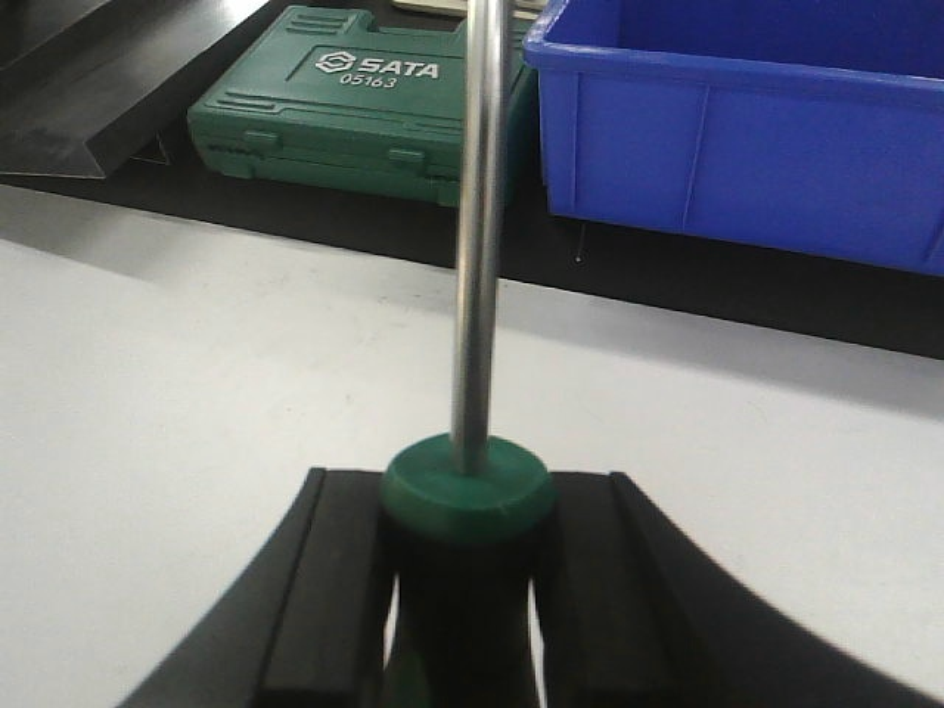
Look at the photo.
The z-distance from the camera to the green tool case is 29.4 inches.
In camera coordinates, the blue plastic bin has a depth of 21.6 inches.
